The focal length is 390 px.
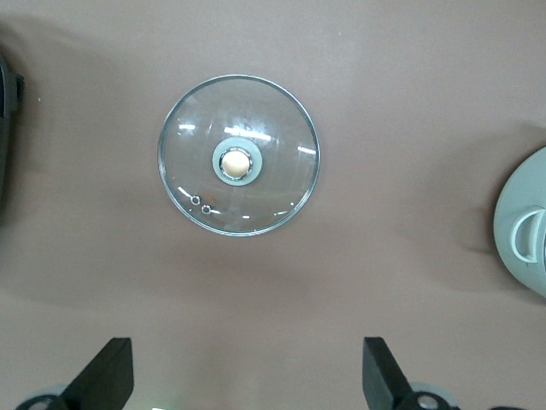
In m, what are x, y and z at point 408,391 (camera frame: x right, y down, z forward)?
(0.040, 0.055, 0.116)

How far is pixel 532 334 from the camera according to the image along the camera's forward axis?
25.78 inches

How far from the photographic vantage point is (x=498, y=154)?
1.930 ft

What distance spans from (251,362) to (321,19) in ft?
1.792

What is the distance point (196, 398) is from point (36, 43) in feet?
1.996

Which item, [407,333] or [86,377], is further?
[407,333]

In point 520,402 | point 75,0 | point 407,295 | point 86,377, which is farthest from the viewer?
point 520,402

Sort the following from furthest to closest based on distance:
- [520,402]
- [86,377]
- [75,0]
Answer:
[520,402] → [75,0] → [86,377]

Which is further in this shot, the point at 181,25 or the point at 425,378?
the point at 425,378

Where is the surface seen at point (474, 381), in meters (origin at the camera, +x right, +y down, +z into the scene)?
(0.347, 0.303, 0.672)

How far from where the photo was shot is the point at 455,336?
65.3 cm

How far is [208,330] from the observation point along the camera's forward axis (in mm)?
645

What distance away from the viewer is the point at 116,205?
59.8 centimetres

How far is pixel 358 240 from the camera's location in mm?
616

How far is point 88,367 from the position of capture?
0.415ft

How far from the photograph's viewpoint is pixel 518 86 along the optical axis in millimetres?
567

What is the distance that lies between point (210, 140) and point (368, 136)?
236 mm

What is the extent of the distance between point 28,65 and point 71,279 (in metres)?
0.327

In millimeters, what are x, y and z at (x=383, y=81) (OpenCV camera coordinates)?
(160, -180, 564)

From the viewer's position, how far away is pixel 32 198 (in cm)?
59.4

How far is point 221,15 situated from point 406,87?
28.4 centimetres

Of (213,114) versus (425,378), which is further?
(425,378)

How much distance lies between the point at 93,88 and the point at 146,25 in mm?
119
